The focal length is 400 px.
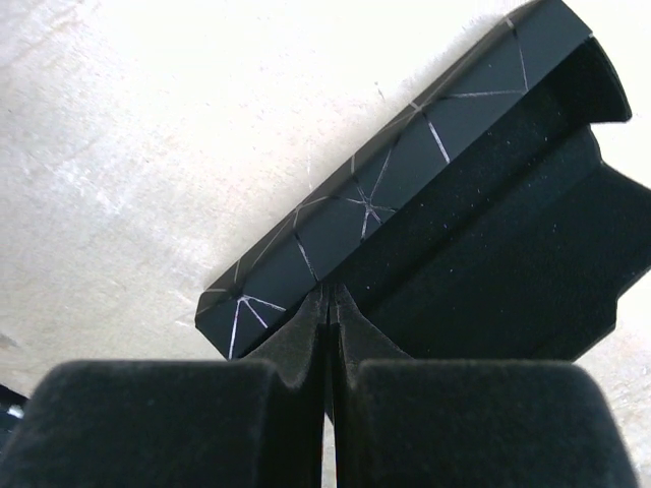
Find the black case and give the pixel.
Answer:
(406, 203)

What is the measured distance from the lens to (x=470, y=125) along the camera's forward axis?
0.139 meters

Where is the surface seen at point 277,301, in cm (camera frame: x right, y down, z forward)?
(-2.0, 1.9, 14.6)

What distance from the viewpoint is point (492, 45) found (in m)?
0.136

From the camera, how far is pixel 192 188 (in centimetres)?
14.9

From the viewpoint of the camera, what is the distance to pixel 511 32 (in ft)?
0.441

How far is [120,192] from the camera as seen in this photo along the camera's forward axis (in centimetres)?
14.5

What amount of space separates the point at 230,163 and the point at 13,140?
72mm

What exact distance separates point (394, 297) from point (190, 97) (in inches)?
4.41

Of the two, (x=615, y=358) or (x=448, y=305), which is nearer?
(x=448, y=305)

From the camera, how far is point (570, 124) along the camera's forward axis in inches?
6.53

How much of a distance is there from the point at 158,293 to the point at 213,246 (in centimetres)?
2.9

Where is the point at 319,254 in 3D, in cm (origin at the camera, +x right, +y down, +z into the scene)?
(-0.4, 0.2, 14.4)

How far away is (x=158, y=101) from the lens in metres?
0.138

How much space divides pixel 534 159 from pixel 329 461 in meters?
0.143

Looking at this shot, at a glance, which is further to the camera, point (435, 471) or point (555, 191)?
point (555, 191)

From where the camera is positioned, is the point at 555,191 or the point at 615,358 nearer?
the point at 555,191

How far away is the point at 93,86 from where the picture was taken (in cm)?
13.4
